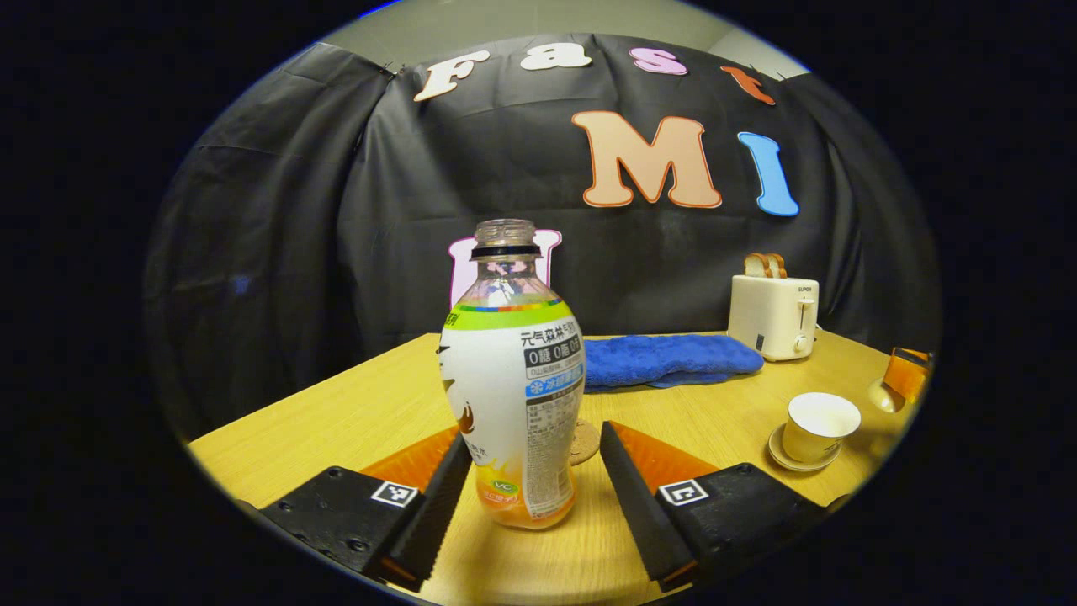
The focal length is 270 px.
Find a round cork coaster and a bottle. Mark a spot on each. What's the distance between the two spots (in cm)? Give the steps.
Round cork coaster: pixel (585, 438), depth: about 21.8 cm
Bottle: pixel (510, 348), depth: about 8.8 cm
Difference in the image plane: about 13.0 cm
Depth difference = 21.8 - 8.8 = 13.0 cm
Straight-line distance = sqrt(difference in the image plane^2 + depth difference^2) = sqrt(13.0^2 + 13.0^2) = 18.4 cm
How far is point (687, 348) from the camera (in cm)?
39.1
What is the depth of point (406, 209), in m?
0.62
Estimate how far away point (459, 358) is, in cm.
9.1
